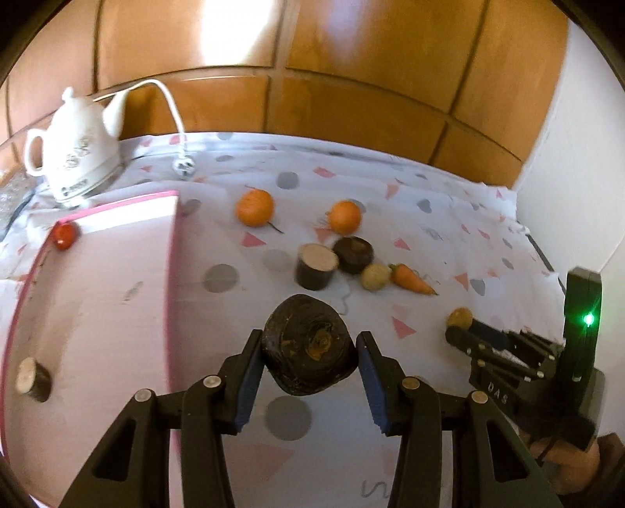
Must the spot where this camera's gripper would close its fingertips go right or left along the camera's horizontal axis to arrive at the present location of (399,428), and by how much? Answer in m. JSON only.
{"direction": "right", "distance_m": 0.029}

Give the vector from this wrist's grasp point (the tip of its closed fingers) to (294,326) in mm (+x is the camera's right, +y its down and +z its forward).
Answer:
(-7, -10, -25)

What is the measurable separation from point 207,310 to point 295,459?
125mm

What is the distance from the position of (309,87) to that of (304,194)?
0.233 m

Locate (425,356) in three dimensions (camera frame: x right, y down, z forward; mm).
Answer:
(100, 73, 182)

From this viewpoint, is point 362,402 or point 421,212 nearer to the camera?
point 362,402

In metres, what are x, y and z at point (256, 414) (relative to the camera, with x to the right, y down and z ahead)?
(-0.034, 0.090, 0.131)

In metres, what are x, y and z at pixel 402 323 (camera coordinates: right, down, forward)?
(0.083, 0.047, 0.203)

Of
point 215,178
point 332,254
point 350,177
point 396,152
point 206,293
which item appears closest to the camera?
point 206,293

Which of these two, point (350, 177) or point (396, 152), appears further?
point (396, 152)

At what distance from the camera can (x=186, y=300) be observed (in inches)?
6.77

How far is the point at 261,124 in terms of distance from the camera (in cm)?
38.2

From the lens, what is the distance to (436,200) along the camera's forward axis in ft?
1.191

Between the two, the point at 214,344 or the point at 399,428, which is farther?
the point at 214,344

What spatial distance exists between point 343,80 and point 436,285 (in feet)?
1.266

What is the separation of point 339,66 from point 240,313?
434 mm

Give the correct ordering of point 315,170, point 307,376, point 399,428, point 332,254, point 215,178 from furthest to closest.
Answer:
point 315,170 > point 215,178 > point 332,254 > point 307,376 > point 399,428

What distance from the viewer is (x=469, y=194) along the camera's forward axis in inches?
18.62

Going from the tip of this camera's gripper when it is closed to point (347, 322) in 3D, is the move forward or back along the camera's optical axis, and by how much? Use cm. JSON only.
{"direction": "forward", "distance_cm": 6.3}

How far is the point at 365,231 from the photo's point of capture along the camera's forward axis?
287mm

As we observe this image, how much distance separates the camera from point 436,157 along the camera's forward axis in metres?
0.467

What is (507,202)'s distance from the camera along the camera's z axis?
0.473 metres

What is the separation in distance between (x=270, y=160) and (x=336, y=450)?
0.389m

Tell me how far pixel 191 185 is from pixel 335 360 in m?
0.262

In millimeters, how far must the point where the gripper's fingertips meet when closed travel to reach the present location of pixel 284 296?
71

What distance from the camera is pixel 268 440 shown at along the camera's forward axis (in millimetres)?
120

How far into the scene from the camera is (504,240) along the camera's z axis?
1.256ft
